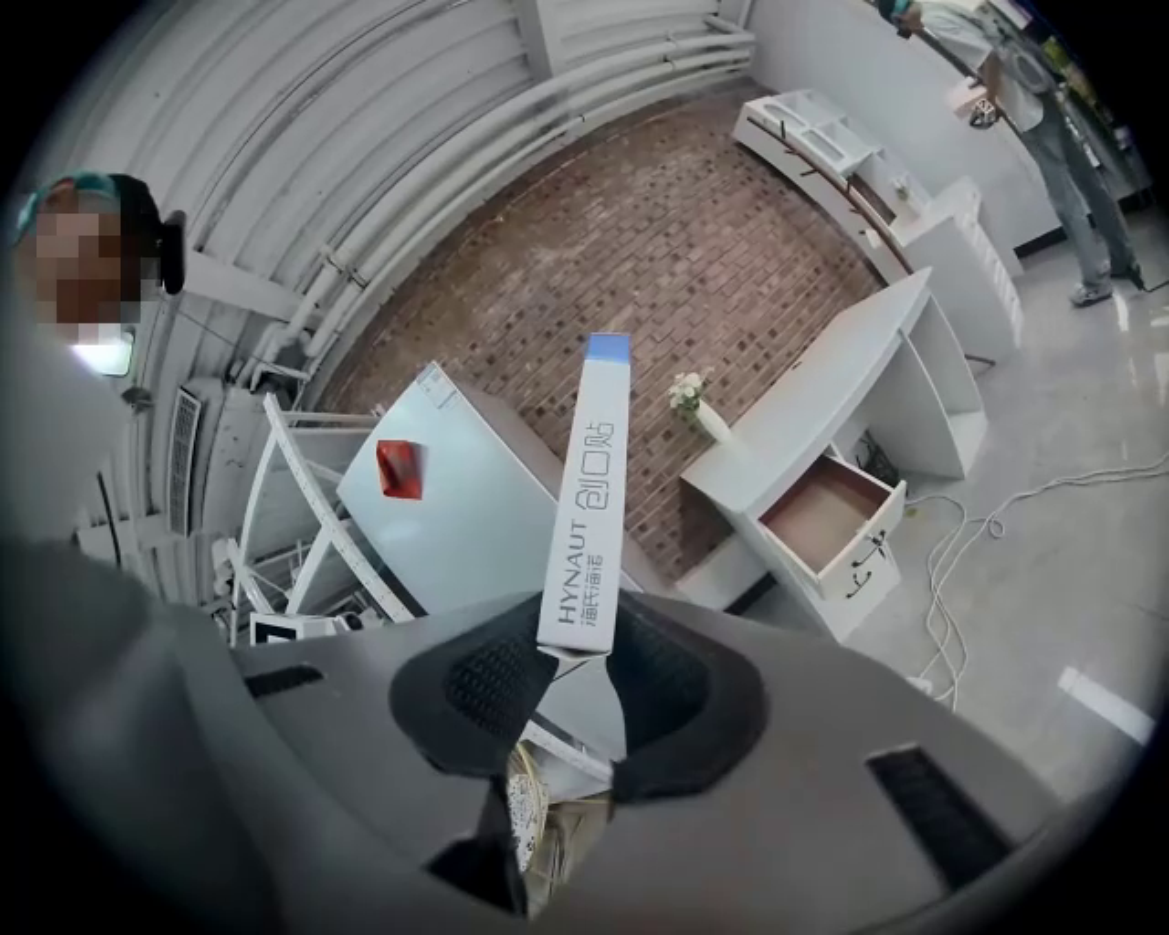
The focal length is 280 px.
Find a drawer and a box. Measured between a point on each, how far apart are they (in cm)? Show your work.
Drawer: at (831, 519), depth ≈ 61.1 cm
Box: at (590, 493), depth ≈ 10.0 cm
Gap across the image ≈ 69.1 cm
Depth gap = 61.1 − 10.0 = 51.1 cm
Total distance = √(gap across the image² + depth gap²) = √(69.1² + 51.1²) = 85.9 cm
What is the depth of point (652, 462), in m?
1.184
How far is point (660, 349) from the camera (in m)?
1.144
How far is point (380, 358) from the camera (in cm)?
125.6
